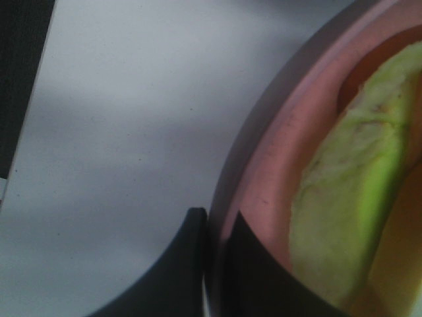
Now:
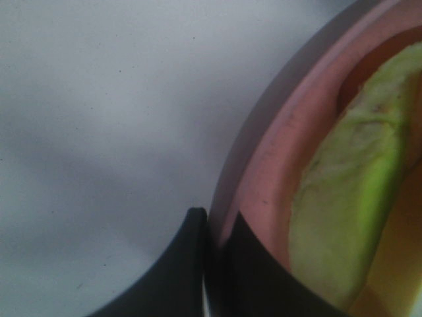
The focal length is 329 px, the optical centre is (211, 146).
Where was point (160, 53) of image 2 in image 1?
[169, 136]
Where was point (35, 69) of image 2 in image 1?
[78, 190]
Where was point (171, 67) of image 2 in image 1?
[181, 142]
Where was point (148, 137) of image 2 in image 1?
[181, 201]
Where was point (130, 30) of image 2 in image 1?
[140, 130]
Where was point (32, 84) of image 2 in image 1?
[80, 202]
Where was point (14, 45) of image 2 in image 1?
[57, 181]
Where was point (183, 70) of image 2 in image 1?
[192, 139]
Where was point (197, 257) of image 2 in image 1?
on the gripper
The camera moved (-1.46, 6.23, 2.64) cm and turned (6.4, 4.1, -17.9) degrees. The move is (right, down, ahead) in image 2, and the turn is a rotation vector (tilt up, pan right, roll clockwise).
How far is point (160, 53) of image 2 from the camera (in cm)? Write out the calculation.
Same point in image 1: (169, 136)
Lens distortion: small
Corrected for the turn = (169, 136) rotated by (-6.4, -4.1, 17.9) degrees = (145, 156)
Shift in y = 156 - 53 = 103 px
Pixels from centre = 156 - 146 = 10 px
Depth = (focal length · move down - pixels from centre · move ahead) / shift = (329 · 6.23 - 10 · 2.64) / 103 = (2049.67 - 26.4) / 103 = 2023.27 / 103 = 19.6 cm
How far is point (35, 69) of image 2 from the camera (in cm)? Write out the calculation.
Same point in image 1: (78, 190)
Lens distortion: small
Corrected for the turn = (78, 190) rotated by (-6.4, -4.1, 17.9) degrees = (35, 180)
Shift in y = 180 - 69 = 111 px
Pixels from centre = 180 - 146 = 34 px
Depth = (focal length · move down - pixels from centre · move ahead) / shift = (329 · 6.23 - 34 · 2.64) / 111 = (2049.67 - 89.76) / 111 = 1959.91 / 111 = 17.7 cm
